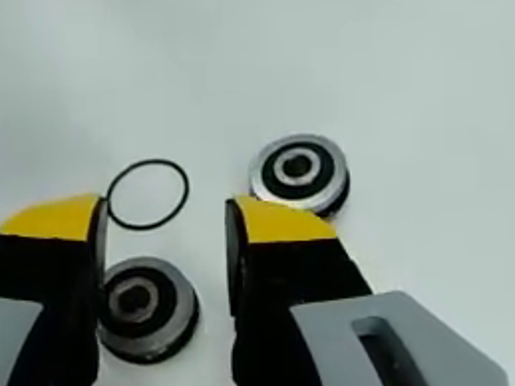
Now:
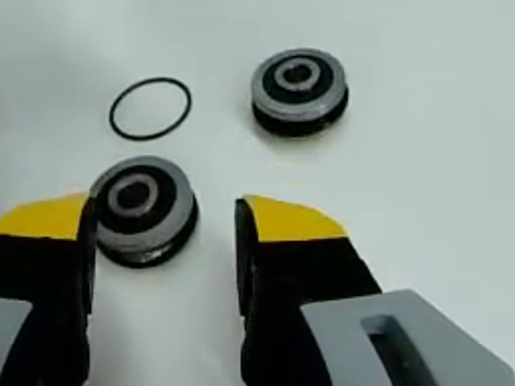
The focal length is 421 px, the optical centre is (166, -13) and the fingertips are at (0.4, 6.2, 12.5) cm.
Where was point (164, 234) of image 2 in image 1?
[167, 336]
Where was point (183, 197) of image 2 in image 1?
[184, 301]
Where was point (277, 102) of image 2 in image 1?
[278, 197]
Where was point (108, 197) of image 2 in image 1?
[109, 300]
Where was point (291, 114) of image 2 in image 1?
[293, 203]
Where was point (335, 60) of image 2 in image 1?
[334, 146]
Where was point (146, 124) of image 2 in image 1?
[143, 212]
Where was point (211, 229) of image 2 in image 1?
[213, 323]
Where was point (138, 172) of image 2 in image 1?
[137, 275]
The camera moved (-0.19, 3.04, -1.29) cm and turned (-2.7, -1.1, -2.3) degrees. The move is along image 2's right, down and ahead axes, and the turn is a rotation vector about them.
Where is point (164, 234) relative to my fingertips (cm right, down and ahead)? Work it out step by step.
In image 1: (167, 336)
Lens distortion: too large to triangulate
Depth ≈ 12.6 cm
Right of the camera ≈ -0.1 cm
Down from the camera ≈ 8.4 cm
Offset = (right, down, depth) - fingertips = (-0.1, 8.4, 12.6) - (0.4, 6.2, 12.5) = (-0.5, 2.2, 0.1) cm
Between the fingers? no
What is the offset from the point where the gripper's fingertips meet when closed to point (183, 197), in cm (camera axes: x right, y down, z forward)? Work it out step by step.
In image 1: (184, 301)
Lens distortion: too large to triangulate
Depth ≈ 13.7 cm
Right of the camera ≈ 0.6 cm
Down from the camera ≈ 7.5 cm
Offset = (right, down, depth) - fingertips = (0.6, 7.5, 13.7) - (0.4, 6.2, 12.5) = (0.2, 1.3, 1.2) cm
Between the fingers? maybe
